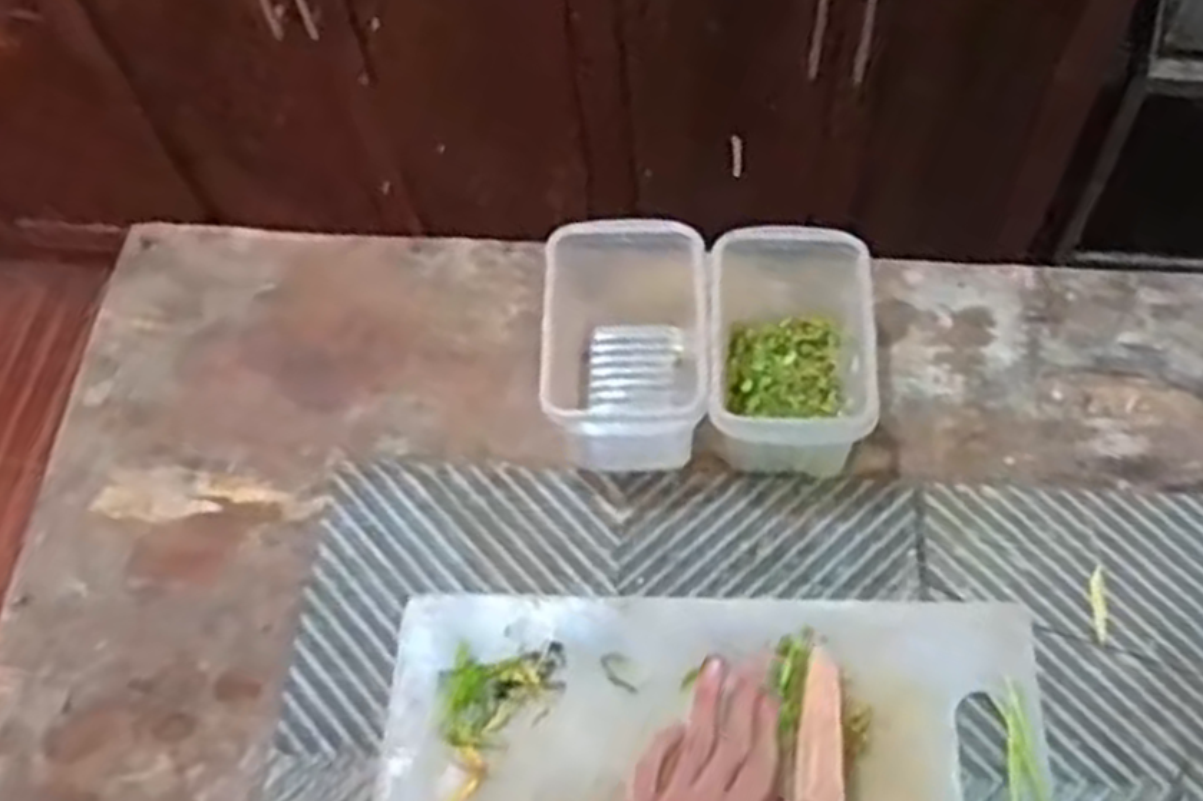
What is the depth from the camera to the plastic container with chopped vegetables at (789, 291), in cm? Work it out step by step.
Edges: (795, 227), (795, 475)
Physical span across the view ≈ 17.1 cm
Apparent span = 475 - 227 = 248 px
Focal length ≈ 1110 px
Depth = focal length × physical span / apparent span = 1110 × 17.1 / 248 = 76.5 cm
